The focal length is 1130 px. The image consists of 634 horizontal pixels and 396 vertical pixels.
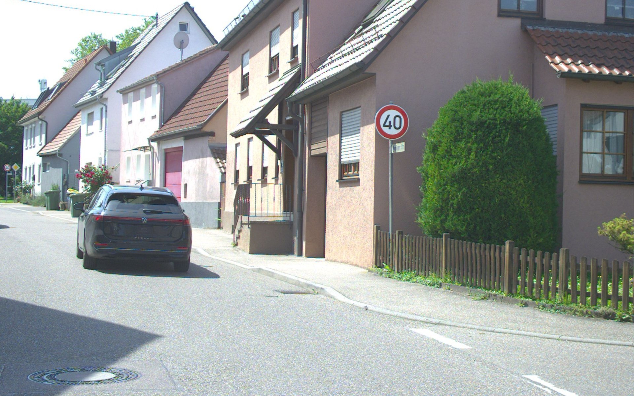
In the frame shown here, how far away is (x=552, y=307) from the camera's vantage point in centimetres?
1413

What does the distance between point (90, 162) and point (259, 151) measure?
103 ft

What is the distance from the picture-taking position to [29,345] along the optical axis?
34.7 ft

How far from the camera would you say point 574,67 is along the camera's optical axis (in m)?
18.8

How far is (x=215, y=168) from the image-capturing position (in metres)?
40.4

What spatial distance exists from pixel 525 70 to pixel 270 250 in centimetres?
780

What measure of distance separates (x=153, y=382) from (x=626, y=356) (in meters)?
5.12

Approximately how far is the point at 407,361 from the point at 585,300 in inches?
171

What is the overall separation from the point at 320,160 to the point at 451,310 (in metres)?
10.3

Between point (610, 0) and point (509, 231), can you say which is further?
point (610, 0)

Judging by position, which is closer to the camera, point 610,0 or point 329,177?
point 610,0

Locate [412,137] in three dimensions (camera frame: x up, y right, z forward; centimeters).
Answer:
(95, 165, 1917)

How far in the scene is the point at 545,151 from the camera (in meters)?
17.5

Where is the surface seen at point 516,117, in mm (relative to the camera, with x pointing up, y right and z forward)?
(1181, 3128, 17543)

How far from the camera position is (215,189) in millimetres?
40190

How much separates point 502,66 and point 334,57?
552cm

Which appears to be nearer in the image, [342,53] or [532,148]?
[532,148]

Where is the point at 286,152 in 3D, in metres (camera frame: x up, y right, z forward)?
(0.99, -0.68, 27.06)

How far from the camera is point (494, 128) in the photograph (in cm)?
1749

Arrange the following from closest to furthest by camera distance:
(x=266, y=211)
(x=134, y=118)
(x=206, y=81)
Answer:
(x=266, y=211)
(x=206, y=81)
(x=134, y=118)

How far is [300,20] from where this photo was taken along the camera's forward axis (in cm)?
2643

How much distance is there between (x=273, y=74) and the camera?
30.0 m

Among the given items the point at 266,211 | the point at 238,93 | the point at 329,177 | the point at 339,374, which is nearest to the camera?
the point at 339,374
